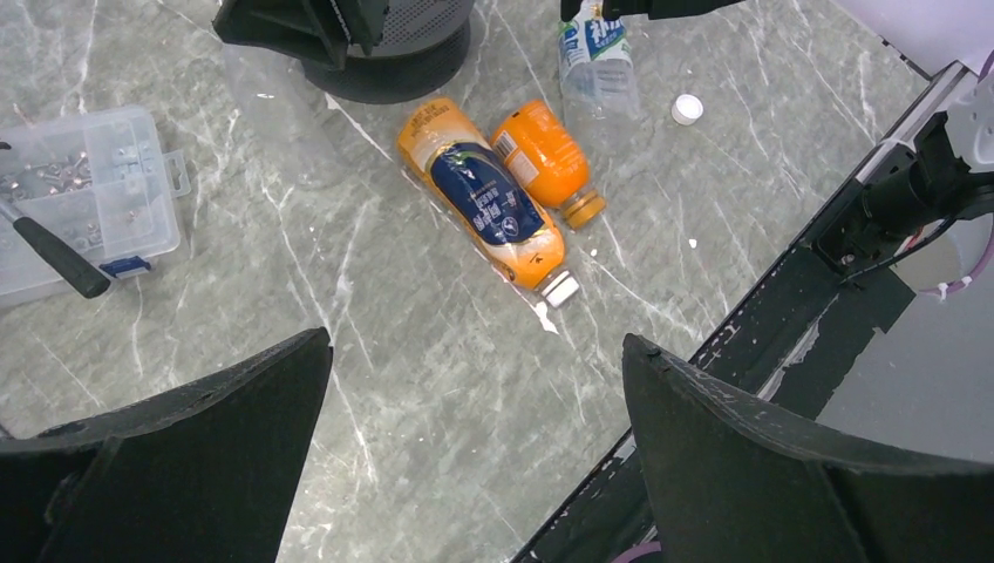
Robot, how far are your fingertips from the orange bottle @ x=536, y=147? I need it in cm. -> 33 cm.
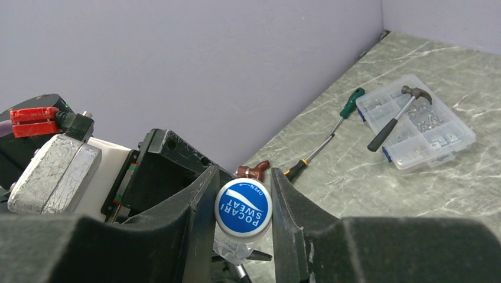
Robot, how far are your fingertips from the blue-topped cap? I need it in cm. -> 3 cm.
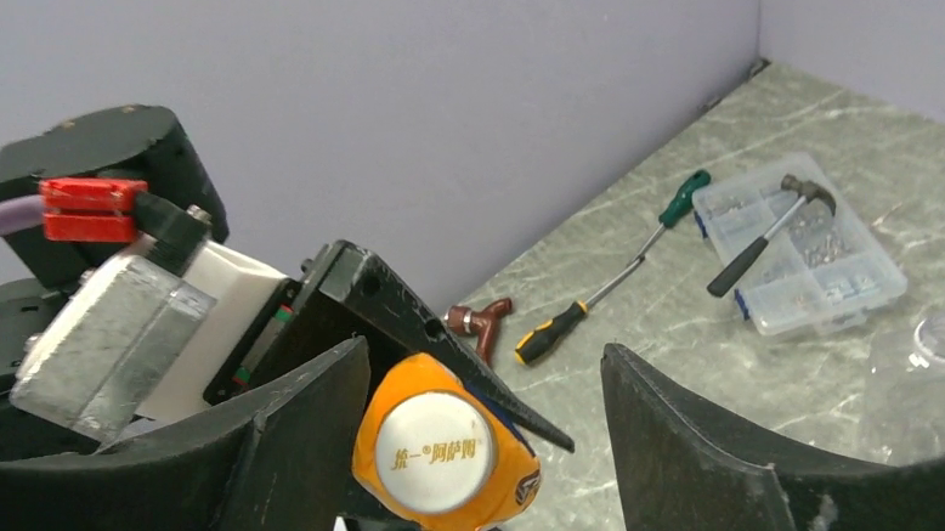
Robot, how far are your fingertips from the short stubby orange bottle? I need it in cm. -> 3 cm.
